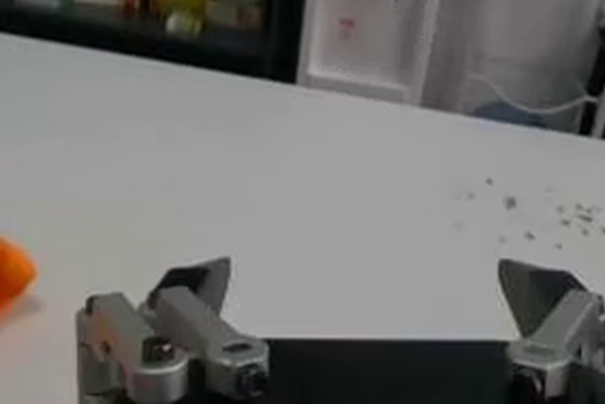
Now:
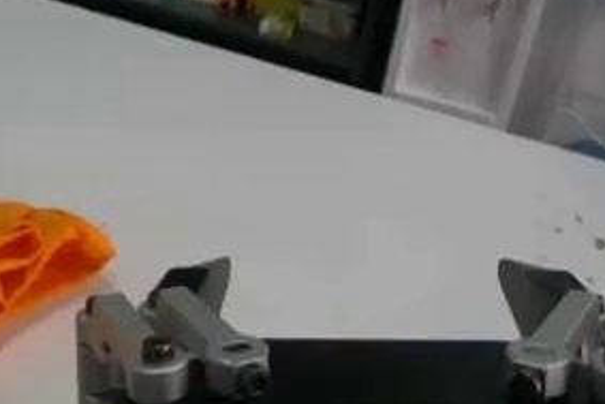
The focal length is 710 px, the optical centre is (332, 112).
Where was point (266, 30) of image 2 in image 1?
[173, 29]
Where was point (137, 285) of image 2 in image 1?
[66, 304]
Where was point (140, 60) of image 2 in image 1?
[44, 76]
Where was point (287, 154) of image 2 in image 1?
[204, 155]
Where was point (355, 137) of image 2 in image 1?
[271, 129]
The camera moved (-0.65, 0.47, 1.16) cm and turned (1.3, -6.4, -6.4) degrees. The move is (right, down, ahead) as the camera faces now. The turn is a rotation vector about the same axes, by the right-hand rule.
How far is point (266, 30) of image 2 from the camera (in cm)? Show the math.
Same point in image 1: (173, 29)
Lens distortion: small
Without the rotation = (173, 29) rotated by (-1.3, 6.4, 6.4) degrees = (264, 34)
Parallax in y = 34 - 30 = 4 px, too small to triangulate
Depth by eye ≈ 177.6 cm
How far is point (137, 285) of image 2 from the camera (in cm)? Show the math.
Same point in image 1: (66, 304)
Lens distortion: small
Without the rotation = (66, 304) rotated by (-1.3, 6.4, 6.4) degrees = (132, 288)
Parallax in x = 132 - 137 = -5 px, too small to triangulate
Depth by eye ≈ 37.3 cm
